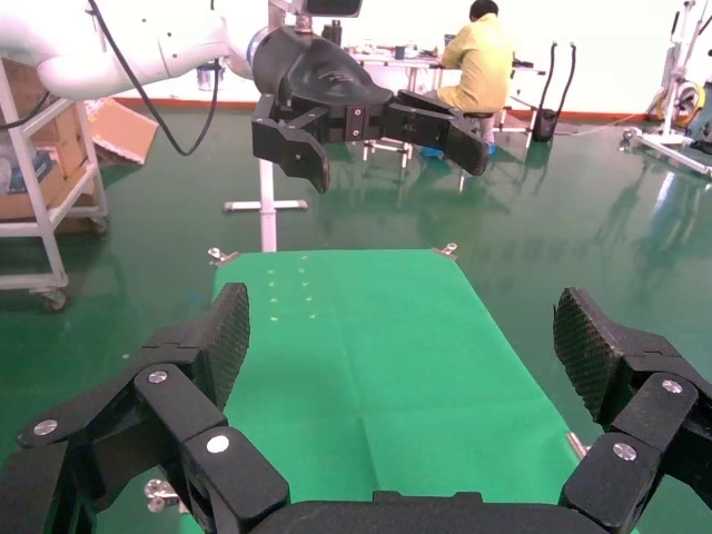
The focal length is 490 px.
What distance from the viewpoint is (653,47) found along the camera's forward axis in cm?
460.4

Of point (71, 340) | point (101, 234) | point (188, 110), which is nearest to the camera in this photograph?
point (71, 340)

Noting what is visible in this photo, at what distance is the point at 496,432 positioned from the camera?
0.781m

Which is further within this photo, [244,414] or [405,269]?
[405,269]

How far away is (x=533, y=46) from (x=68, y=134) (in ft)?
13.143

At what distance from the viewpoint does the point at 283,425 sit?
2.624ft

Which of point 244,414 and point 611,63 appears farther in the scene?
point 611,63

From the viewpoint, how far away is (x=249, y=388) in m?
0.868

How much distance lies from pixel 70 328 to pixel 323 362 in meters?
1.518

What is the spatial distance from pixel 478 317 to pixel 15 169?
1864mm

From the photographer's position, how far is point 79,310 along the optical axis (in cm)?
209.2

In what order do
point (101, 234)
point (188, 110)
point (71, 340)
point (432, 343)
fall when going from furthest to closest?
1. point (188, 110)
2. point (101, 234)
3. point (71, 340)
4. point (432, 343)

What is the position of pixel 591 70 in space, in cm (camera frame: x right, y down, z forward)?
(232.3, -193.9, 469.3)

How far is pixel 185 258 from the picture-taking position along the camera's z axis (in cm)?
245.8

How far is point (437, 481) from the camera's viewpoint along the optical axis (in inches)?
27.62

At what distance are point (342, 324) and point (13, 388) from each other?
1.380m

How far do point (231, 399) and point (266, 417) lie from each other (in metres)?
0.077

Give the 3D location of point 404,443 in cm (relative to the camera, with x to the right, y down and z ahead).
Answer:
(7.7, 28.0, 76.3)

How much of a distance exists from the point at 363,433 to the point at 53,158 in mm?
2057

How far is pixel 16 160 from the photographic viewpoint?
1919 millimetres

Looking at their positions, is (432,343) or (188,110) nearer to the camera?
(432,343)

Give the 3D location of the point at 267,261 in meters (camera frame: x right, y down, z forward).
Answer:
(-0.226, -0.013, 1.261)

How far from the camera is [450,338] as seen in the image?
99.0cm
